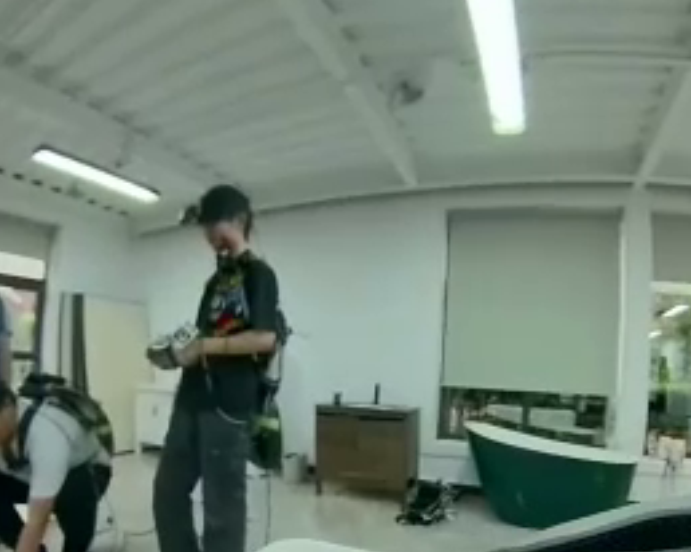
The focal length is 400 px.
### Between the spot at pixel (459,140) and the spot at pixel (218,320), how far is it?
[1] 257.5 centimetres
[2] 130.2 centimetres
[1]

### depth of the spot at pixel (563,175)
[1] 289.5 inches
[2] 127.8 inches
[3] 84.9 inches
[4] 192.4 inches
[2]

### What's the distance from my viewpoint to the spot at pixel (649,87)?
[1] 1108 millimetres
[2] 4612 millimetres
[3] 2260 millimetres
[3]

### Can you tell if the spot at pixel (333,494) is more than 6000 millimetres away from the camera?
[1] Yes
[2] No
[2]

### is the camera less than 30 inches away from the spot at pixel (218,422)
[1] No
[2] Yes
[1]

